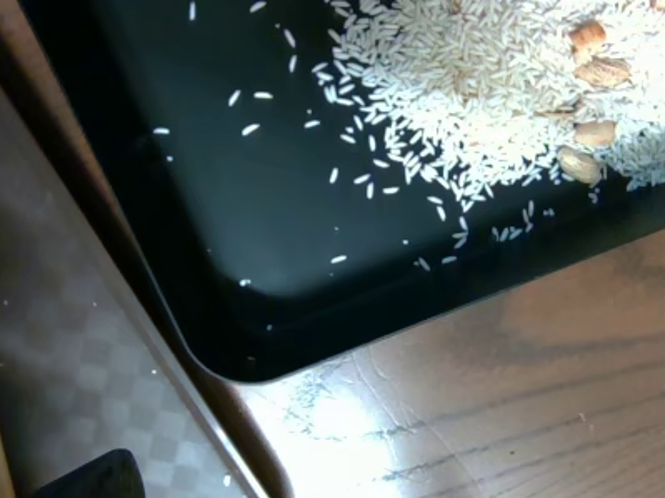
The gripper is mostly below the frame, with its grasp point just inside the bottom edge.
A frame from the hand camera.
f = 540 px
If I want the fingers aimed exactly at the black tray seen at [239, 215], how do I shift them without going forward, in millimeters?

66 millimetres to the left and 8 millimetres up.

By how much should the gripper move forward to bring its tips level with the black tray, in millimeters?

I'd say 148 millimetres.

